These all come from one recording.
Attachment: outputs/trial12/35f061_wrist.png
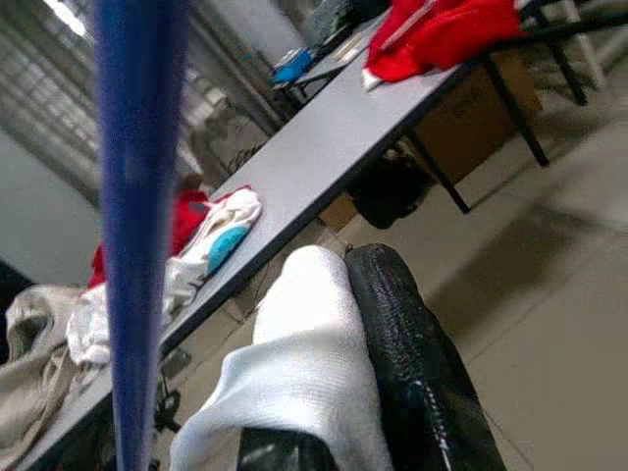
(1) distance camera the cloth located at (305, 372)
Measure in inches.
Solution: 2.4 inches.
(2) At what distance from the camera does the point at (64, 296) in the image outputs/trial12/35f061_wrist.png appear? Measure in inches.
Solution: 30.9 inches.
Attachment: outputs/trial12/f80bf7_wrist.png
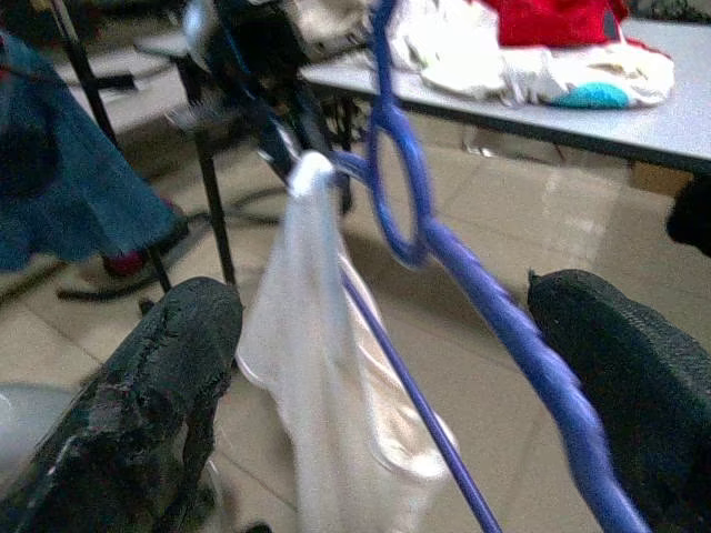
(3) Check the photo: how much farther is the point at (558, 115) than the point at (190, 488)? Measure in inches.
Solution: 19.7 inches.
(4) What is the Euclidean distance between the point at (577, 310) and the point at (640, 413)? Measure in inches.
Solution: 0.8 inches.
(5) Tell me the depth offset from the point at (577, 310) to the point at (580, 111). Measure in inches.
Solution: 19.7 inches.
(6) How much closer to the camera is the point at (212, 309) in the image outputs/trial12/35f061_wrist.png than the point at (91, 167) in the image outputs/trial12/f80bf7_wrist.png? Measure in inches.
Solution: 7.9 inches.
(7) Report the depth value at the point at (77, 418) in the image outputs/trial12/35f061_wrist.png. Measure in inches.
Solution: 23.3 inches.
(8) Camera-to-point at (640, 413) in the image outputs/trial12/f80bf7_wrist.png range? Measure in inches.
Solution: 2.6 inches.
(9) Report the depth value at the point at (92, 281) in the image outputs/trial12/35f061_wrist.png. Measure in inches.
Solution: 30.9 inches.
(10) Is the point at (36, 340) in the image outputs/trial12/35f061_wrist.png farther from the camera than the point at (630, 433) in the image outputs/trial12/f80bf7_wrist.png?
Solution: Yes.
